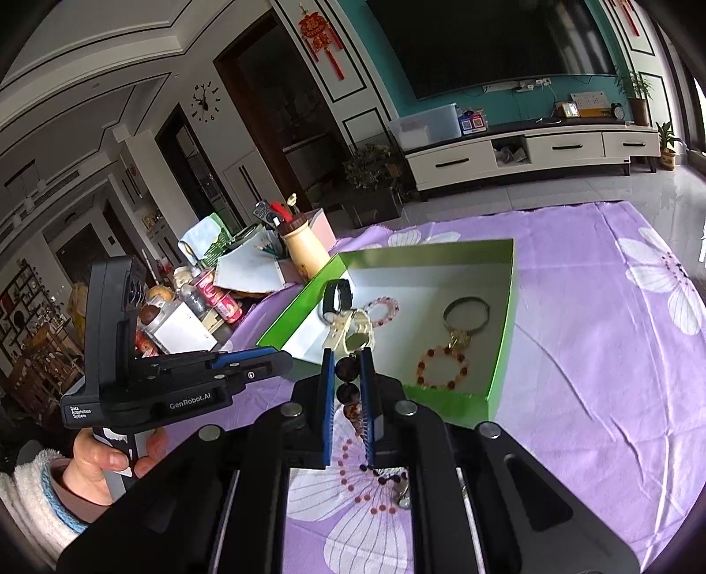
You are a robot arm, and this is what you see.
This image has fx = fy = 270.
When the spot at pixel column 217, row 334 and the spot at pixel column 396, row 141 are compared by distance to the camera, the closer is the spot at pixel column 217, row 334.
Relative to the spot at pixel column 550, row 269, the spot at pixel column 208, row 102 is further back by 1.9 meters.
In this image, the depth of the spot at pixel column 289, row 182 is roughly 2.7 meters.
